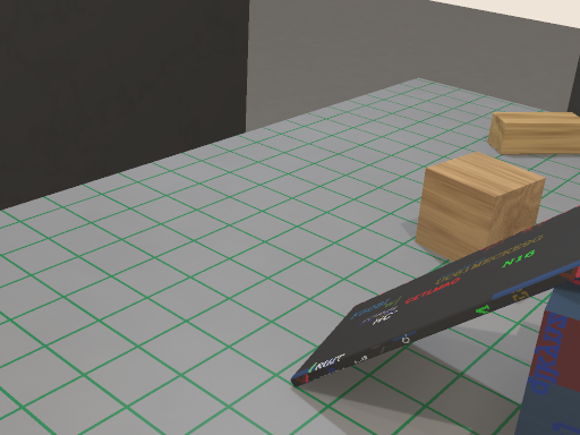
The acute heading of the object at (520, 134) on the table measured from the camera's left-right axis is 9 degrees.
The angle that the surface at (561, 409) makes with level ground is 90 degrees.
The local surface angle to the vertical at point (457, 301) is 49 degrees.
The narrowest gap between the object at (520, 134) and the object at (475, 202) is 12.4cm.
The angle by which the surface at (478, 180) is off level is 0 degrees.
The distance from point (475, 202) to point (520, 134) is 18.6cm.
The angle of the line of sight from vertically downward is 64 degrees.
